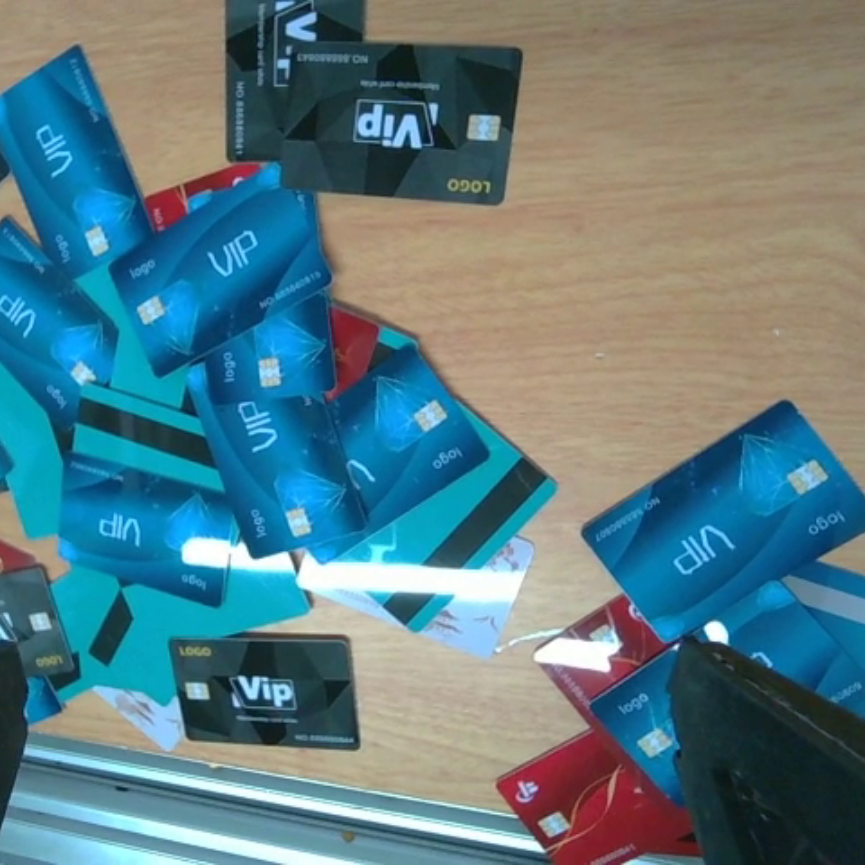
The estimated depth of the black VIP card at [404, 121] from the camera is 259 millimetres.
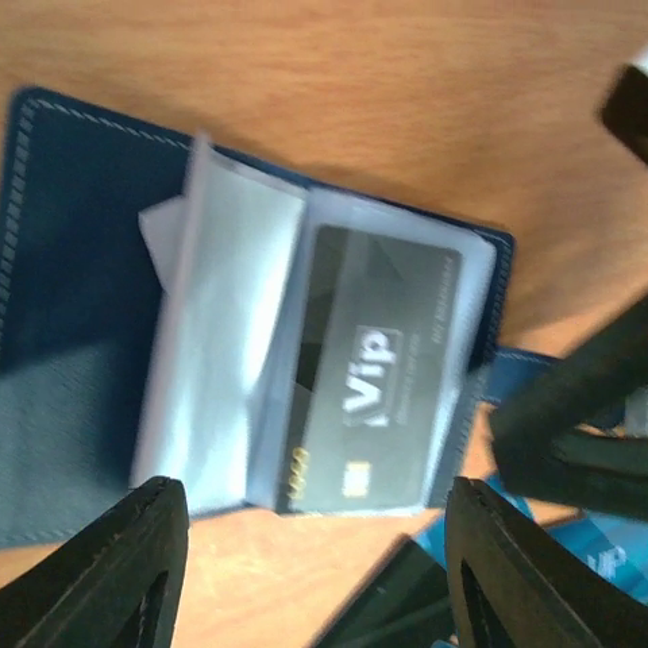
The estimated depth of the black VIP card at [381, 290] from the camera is 159 millimetres.
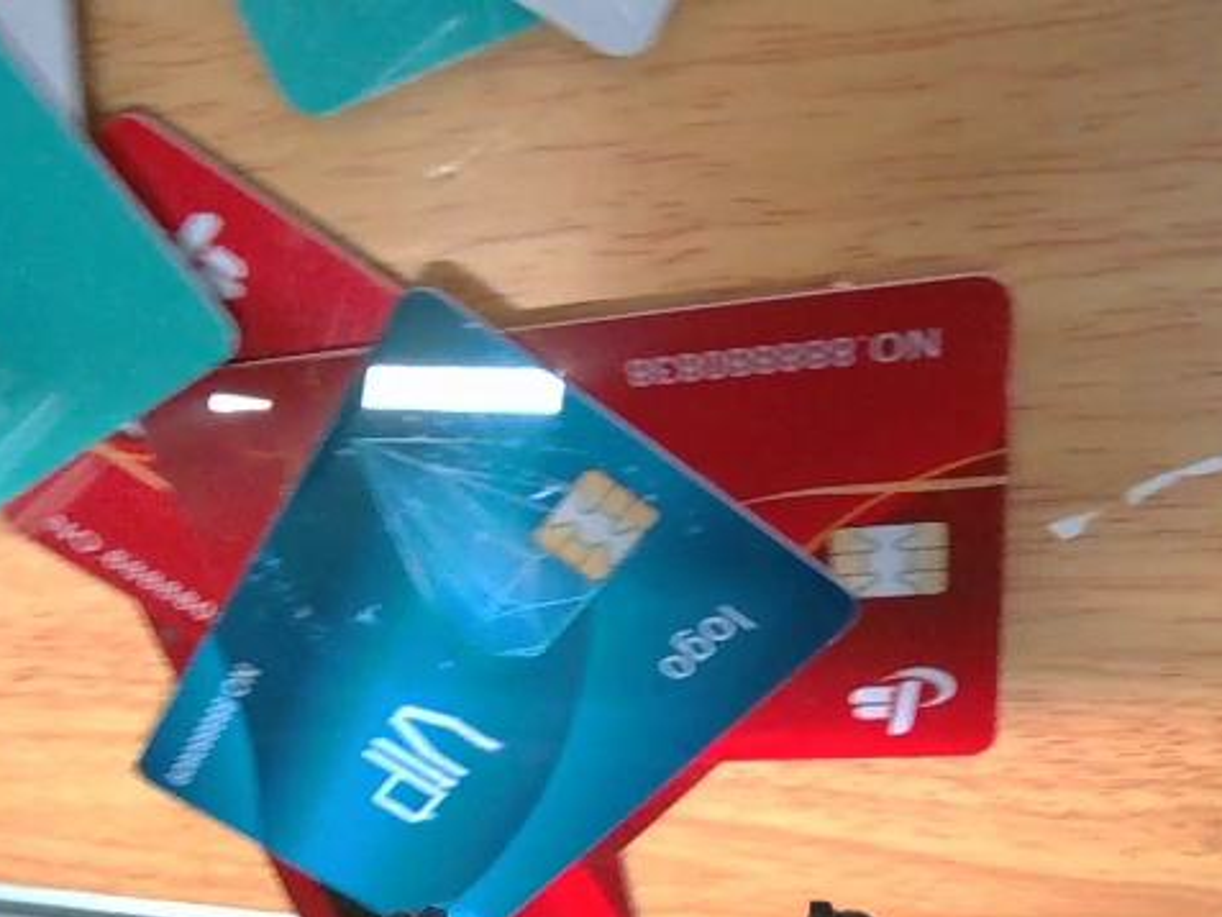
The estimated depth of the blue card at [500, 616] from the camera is 110 millimetres.
